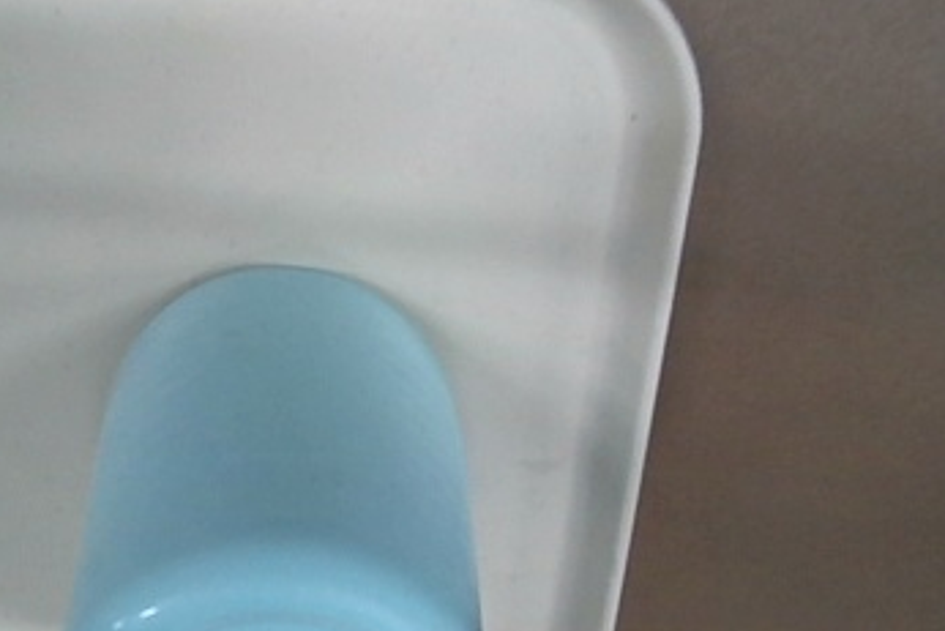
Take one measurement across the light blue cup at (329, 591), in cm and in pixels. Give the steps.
True span: about 5.4 cm
Opposite edges: (75, 591), (476, 591)
Apparent span = 476 - 75 = 401 px
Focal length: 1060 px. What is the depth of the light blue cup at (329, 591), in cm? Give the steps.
Distance = focal length * true span / apparent span = 1060 * 5.4 / 401 = 14.3 cm
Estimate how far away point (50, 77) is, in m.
0.185
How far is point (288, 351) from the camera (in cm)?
17.4
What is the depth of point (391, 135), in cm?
19.2
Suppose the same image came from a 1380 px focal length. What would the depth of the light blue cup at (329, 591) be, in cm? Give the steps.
Distance = focal length * true span / apparent span = 1380 * 5.4 / 401 = 18.6 cm
